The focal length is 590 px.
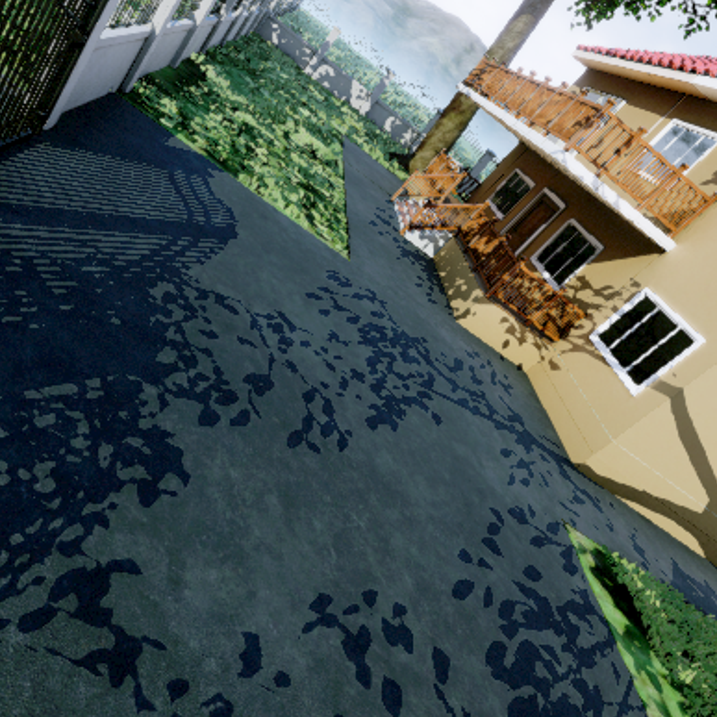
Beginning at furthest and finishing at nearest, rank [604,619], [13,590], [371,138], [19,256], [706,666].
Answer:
[371,138], [706,666], [604,619], [19,256], [13,590]

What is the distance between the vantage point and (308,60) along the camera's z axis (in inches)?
1052

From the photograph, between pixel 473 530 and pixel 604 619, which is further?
pixel 604 619

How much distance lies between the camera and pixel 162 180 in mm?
8101

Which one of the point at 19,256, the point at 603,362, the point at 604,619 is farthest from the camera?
the point at 603,362

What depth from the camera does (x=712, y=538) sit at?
40.0 ft

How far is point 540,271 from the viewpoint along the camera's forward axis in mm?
15389

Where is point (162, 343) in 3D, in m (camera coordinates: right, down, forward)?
(-1.92, -0.16, 5.54)

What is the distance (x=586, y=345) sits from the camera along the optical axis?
1269 centimetres

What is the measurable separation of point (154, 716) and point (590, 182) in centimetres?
1102

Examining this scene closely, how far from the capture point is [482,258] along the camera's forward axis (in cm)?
1379

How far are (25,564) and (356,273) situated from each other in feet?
27.4

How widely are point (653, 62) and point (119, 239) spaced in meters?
14.6

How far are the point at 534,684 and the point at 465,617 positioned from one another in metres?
0.80

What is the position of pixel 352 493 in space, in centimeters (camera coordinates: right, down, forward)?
(-10, 129, 605)

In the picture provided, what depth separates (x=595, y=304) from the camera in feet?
43.0

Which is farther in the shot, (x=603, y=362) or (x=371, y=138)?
(x=371, y=138)

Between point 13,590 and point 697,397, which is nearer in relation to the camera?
point 13,590

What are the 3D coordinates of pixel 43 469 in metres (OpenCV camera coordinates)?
(-2.10, 0.73, 3.76)

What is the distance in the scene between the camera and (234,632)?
159 inches

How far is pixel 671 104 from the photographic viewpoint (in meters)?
14.8

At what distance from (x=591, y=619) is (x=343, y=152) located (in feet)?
49.4

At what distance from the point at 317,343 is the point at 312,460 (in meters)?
2.22
